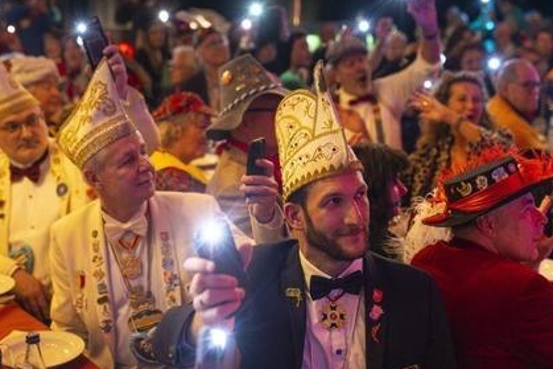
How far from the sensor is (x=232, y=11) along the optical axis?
1738cm

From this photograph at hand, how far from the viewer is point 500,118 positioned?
599cm

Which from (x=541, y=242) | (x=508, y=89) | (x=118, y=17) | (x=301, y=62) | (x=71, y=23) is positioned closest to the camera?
(x=541, y=242)

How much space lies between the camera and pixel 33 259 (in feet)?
13.0

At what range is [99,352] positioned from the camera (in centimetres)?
321

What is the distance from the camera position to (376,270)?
8.09 ft

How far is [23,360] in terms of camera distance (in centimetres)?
265

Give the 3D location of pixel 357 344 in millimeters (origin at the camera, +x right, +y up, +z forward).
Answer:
(244, -485, 2439)

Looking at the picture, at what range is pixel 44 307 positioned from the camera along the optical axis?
3614mm

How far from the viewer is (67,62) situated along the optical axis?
906 centimetres

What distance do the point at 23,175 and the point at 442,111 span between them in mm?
2613

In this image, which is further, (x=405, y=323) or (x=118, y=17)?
(x=118, y=17)

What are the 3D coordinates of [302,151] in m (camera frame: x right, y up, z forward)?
(0.08, 0.10, 2.44)

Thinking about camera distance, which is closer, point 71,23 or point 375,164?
point 375,164

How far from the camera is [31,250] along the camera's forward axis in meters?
4.00

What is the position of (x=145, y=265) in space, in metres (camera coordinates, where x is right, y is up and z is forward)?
(-0.54, -0.33, 3.25)

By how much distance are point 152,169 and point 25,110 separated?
3.95 feet

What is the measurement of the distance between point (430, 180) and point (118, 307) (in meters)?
2.60

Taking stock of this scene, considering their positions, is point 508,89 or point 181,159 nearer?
point 181,159

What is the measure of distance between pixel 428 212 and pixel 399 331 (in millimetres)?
728

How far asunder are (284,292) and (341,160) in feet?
1.45

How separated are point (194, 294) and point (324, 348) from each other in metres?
0.94

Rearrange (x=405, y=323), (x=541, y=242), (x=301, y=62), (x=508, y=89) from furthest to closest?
(x=301, y=62) > (x=508, y=89) > (x=541, y=242) > (x=405, y=323)
